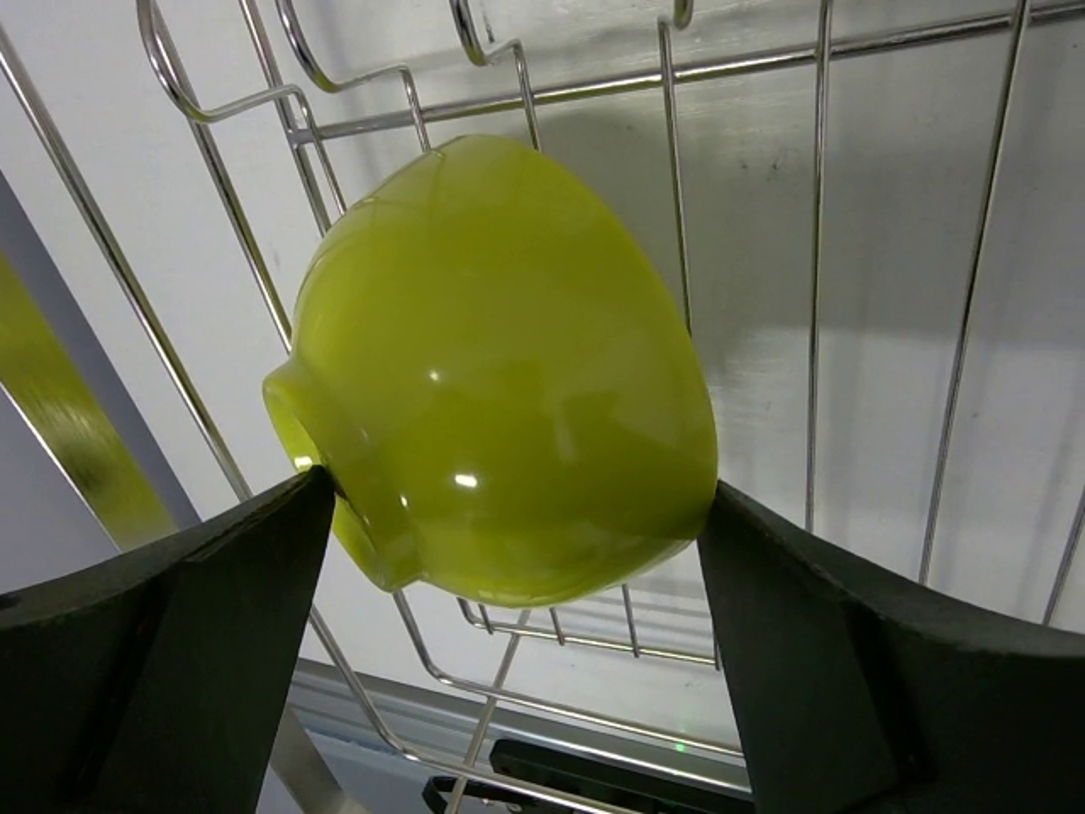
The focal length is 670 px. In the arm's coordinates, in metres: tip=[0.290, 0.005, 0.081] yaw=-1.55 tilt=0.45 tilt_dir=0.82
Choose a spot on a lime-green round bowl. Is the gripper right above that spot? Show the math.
Lime-green round bowl: at (492, 380)
Spot straight below the gripper: (513, 490)
Gap right in the image ≈ 0.005 m (as if seen from straight overhead; perspective puts the point's pixel left of the landing spot)
Gap up in the image ≈ 0.041 m
Image right, in the arm's axes = (cos(yaw), sin(yaw)) = (cos(-1.55), sin(-1.55)) = (0.021, -1.000)
Image up, in the arm's axes = (-sin(yaw), cos(yaw)) = (1.000, 0.021)
Move = gap right · image right + gap up · image up = 0.005 · (0.021, -1.000) + 0.041 · (1.000, 0.021) = (0.041, -0.004) m
New position = tip + move = (0.290, 0.005) + (0.041, -0.004) = (0.331, 0.001) m
Length of the move = √(0.041² + (-0.004)²) = 0.041 m
Lined up (within 0.02 m)? 0.041 ≥ 0.02, so no
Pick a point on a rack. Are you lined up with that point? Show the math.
Rack: at (307, 134)
Spot straight below the gripper: (513, 490)
Gap right in the image ≈ -0.078 m
Gap up in the image ≈ 0.063 m
Image right, in the arm's axes = (cos(yaw), sin(yaw)) = (cos(-1.55), sin(-1.55)) = (0.021, -1.000)
Image up, in the arm's axes = (-sin(yaw), cos(yaw)) = (1.000, 0.021)
Move = gap right · image right + gap up · image up = -0.078 · (0.021, -1.000) + 0.063 · (1.000, 0.021) = (0.061, 0.079) m
New position = tip + move = (0.290, 0.005) + (0.061, 0.079) = (0.351, 0.084) m
Length of the move = √(0.061² + 0.079²) = 0.100 m
Lined up (within 0.02 m)? 0.100 ≥ 0.02, so no
